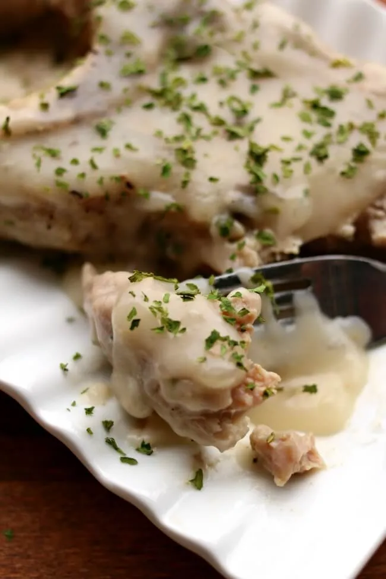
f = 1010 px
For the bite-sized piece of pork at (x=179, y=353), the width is 1.1 inches.
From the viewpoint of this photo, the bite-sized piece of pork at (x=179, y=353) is 6.6 inches away.
